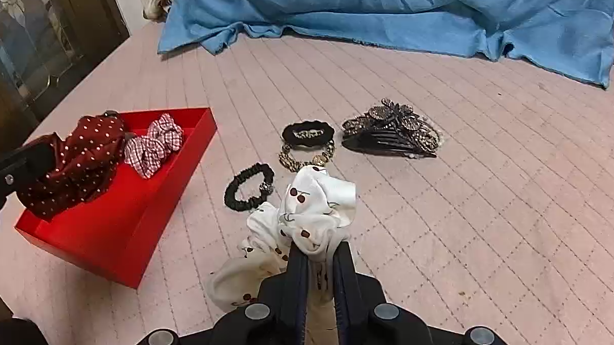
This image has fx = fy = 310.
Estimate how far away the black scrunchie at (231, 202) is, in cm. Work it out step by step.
True size ≈ 6.0 cm
Edges: (227, 206), (273, 171)
Apparent size = √((273 - 227)² + (206 - 171)²) = 58 px
Depth = focal length · true size / apparent size = 310 · 6.0 / 58 = 32.1 cm
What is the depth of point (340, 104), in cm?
39.5
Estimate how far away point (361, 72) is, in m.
0.440
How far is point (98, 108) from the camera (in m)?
0.516
